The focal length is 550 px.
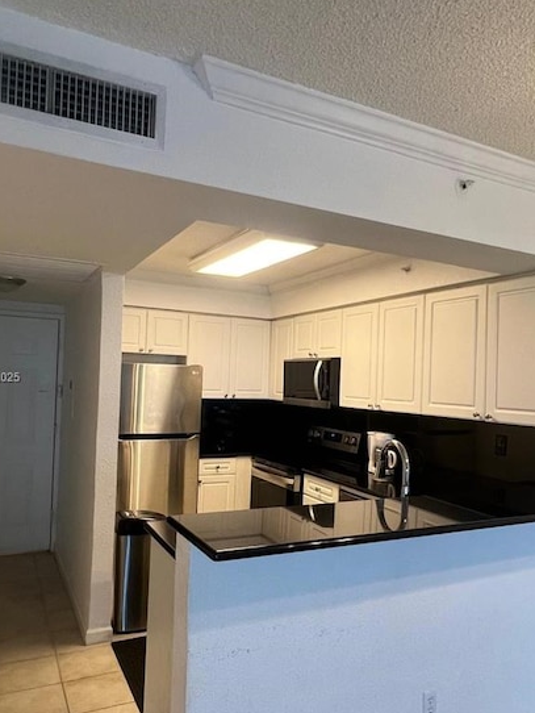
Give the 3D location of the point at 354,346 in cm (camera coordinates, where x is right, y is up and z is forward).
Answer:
(62, 6, 399)

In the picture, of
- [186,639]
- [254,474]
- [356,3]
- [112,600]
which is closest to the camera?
[356,3]

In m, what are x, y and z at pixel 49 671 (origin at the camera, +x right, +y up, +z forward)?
(-1.12, -1.62, 2.79)

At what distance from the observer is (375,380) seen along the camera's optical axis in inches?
148

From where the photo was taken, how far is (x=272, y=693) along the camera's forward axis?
5.82ft

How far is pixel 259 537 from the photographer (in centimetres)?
171

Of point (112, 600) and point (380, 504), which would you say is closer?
point (380, 504)

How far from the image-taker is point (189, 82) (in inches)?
65.4

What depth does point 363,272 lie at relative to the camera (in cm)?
387

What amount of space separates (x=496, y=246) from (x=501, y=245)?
0.02 m

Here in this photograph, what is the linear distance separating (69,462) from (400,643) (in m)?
2.97

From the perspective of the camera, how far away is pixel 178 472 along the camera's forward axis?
3.74 metres

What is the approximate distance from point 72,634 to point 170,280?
259cm

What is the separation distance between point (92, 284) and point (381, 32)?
2457mm

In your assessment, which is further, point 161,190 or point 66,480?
point 66,480

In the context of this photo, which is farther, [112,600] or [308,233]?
[112,600]

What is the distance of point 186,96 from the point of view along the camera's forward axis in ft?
5.43

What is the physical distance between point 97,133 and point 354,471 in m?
2.98

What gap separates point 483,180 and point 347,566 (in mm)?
1563

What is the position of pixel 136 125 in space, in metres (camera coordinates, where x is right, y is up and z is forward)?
(-0.37, 0.65, 1.59)

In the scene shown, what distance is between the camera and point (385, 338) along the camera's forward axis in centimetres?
371

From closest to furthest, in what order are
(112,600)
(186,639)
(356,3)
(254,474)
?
(356,3) < (186,639) < (112,600) < (254,474)

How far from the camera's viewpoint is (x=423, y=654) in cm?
206
